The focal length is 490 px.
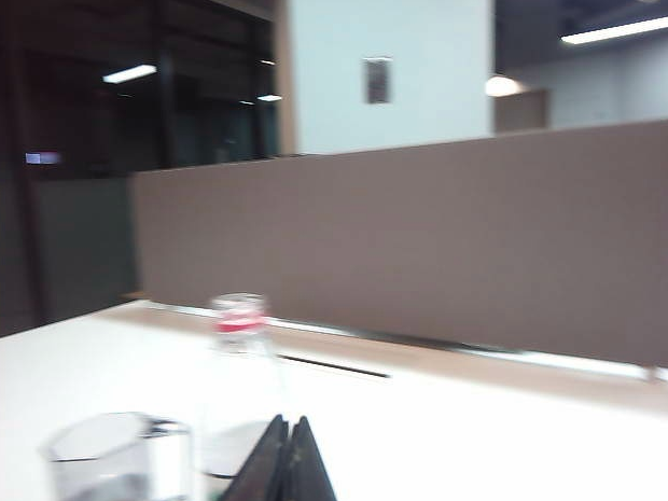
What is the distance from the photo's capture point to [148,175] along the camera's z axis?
1.139m

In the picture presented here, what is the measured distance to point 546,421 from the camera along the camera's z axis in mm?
558

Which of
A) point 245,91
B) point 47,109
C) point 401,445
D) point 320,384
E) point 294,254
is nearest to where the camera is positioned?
point 401,445

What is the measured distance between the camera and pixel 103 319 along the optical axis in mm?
1191

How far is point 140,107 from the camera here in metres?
3.249

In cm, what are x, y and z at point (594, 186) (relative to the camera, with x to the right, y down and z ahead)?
(32.4, -7.9, 61.0)

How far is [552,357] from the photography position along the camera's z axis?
2.417 ft

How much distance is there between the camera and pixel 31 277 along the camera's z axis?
294.5 centimetres

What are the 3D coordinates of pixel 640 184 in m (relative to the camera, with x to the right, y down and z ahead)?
(0.364, -0.078, 0.581)

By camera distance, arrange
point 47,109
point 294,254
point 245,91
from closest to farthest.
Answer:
point 294,254
point 47,109
point 245,91

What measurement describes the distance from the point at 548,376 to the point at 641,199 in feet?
0.854

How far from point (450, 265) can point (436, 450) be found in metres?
0.305

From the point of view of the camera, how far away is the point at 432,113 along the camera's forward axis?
1482 mm

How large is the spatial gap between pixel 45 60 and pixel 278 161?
2704 mm

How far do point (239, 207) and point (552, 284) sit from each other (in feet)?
1.955

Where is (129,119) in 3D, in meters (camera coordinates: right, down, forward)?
(-1.332, -0.858, 3.220)

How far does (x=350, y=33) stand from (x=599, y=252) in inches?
43.73

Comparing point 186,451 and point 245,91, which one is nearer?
point 186,451

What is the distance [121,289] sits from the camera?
3.321 metres

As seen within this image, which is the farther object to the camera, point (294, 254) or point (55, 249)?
point (55, 249)

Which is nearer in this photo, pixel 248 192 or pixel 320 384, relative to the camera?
pixel 320 384

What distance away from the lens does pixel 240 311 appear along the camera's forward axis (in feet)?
0.968

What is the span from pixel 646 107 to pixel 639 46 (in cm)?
33.8
